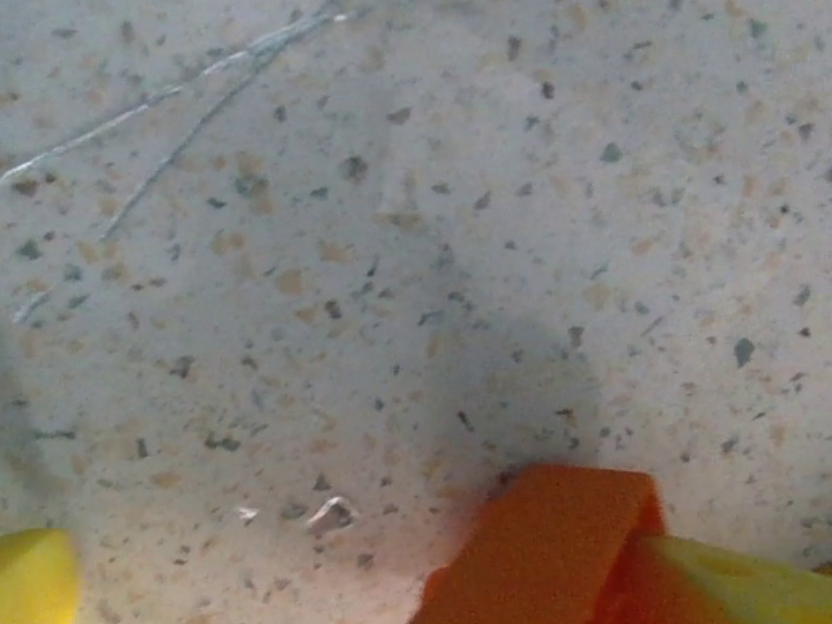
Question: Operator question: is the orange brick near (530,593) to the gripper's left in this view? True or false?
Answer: false

